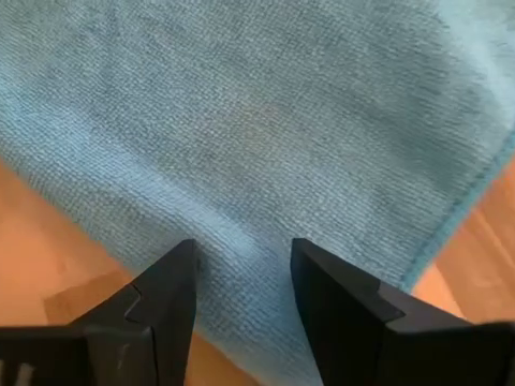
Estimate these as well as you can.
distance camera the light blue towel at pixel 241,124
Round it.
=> 5 inches
